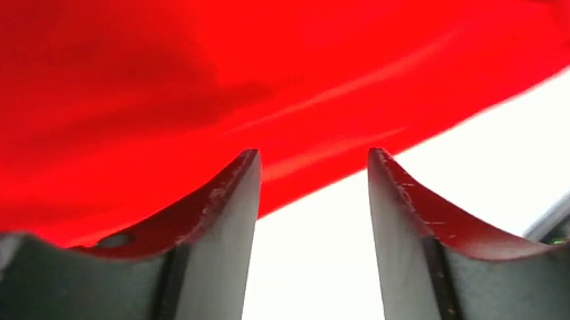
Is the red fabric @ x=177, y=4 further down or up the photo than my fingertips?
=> In the photo, the red fabric @ x=177, y=4 appears further up.
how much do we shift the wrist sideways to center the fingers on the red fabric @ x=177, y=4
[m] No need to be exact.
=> Measured left/right from the fingertips, the red fabric @ x=177, y=4 sits 0.04 metres left.
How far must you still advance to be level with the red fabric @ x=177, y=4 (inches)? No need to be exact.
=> Along where the gripper points, the separation between its tips and the red fabric @ x=177, y=4 is 1 inch.
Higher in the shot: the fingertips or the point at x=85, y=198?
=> In the shot, the fingertips appear higher than the point at x=85, y=198.
